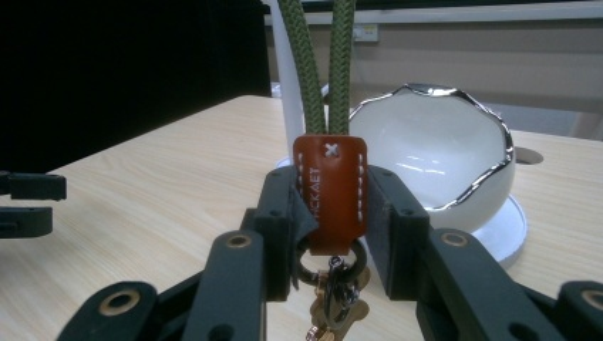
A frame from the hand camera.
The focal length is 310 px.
Judging from the image, how far is point 454,61 from the keychain located at 330,193?
~162.5 centimeters

Which is farther out, point 401,77 or the keychain located at 330,193?
point 401,77

What's farther from the viewpoint: point 383,41 or point 187,206?
point 383,41

Depth ordering question: point 454,61 in front of point 194,97 relative to the camera? True or false?
false

Check whether the distance from the camera to point 433,149 is below 20 centimeters. True or false?
false

Is point 404,259 less than 17 centimeters out from the lens? True or false?
true

